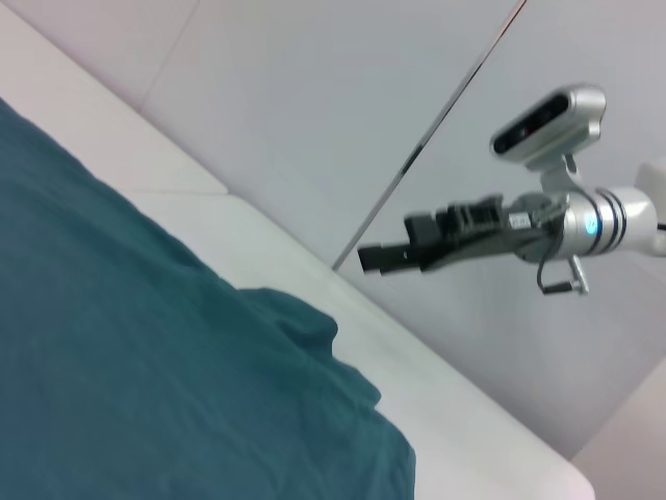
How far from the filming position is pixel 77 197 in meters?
0.566

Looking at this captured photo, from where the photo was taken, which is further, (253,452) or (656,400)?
(656,400)

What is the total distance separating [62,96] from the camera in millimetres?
791

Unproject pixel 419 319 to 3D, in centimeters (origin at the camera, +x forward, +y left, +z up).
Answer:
(83.4, -12.4, -8.6)

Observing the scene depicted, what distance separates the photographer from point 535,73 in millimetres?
747

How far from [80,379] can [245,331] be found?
17.5cm

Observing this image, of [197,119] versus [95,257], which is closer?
[95,257]

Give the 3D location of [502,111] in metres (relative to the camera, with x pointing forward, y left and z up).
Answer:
(0.765, -0.211, 0.171)

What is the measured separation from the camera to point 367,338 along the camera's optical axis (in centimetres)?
72.3

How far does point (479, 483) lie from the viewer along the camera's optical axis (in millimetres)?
574

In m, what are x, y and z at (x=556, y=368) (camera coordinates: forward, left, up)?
(0.786, -0.283, -0.140)

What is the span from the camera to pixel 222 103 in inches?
34.87

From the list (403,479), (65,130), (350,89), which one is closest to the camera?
(403,479)

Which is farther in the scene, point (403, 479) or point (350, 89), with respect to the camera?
point (350, 89)

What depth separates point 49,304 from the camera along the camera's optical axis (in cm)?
41.1

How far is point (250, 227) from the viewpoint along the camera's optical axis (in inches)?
31.65

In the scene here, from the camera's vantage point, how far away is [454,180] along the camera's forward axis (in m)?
0.796

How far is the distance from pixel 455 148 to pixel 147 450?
56.1 centimetres

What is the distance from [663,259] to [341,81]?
0.440 metres

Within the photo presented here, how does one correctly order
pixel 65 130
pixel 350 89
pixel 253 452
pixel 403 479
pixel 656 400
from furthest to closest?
pixel 656 400 > pixel 350 89 > pixel 65 130 > pixel 403 479 > pixel 253 452

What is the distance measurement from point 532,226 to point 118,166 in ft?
1.456

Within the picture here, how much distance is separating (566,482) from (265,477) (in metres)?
0.450

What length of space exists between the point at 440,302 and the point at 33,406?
576mm
